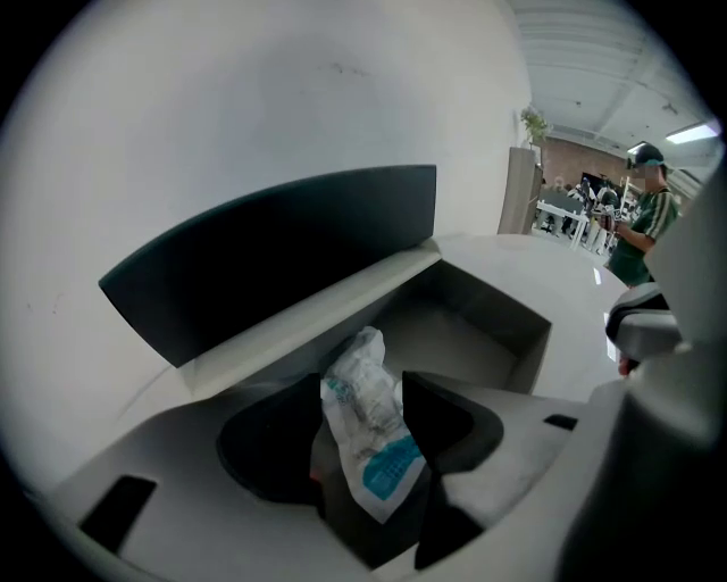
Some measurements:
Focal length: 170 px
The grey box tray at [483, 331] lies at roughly 0.155 m from the camera.
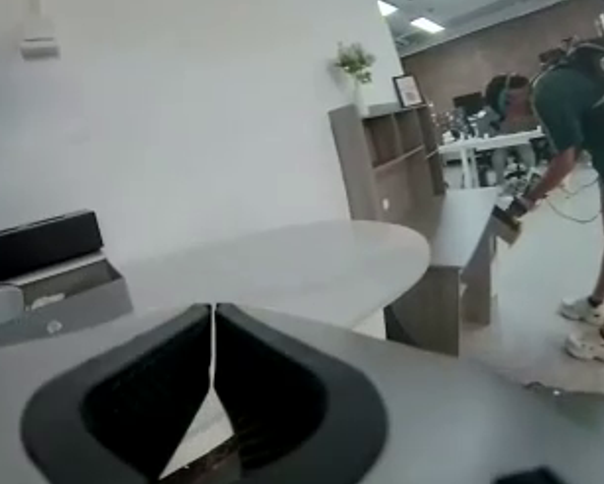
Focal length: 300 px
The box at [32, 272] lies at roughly 0.383 m from the camera.
